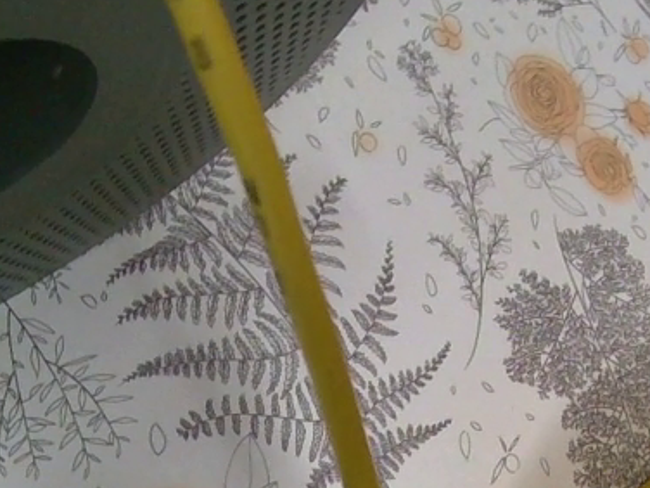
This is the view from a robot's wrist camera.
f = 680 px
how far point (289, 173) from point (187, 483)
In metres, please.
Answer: 0.109 metres
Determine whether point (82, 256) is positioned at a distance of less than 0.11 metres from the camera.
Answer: No
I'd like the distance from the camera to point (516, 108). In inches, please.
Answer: 11.4 inches
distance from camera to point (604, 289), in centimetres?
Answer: 27.8 centimetres
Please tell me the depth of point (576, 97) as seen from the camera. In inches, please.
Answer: 11.9 inches
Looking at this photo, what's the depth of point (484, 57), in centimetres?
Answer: 29.1 centimetres
